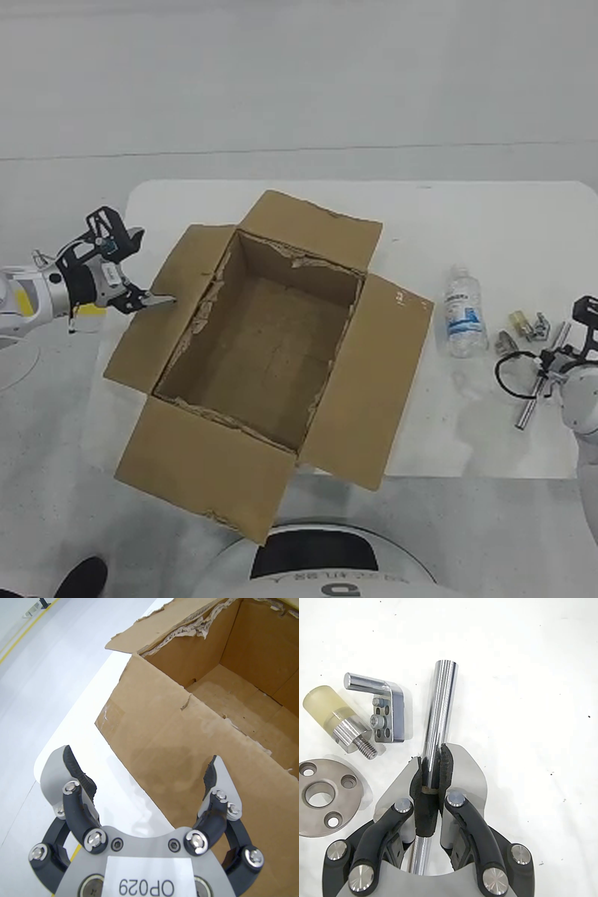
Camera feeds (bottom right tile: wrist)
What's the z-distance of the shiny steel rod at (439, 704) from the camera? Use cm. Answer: Estimated at 11.1 centimetres.
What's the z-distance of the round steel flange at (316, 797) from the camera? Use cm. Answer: Estimated at 15.5 centimetres.
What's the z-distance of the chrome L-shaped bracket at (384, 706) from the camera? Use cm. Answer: Estimated at 12.5 centimetres.
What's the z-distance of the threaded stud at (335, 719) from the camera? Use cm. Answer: Estimated at 12.7 centimetres.
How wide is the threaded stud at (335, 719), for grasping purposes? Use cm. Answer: Just about 2.4 centimetres.
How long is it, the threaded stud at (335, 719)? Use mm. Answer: Best guess, 62 millimetres.
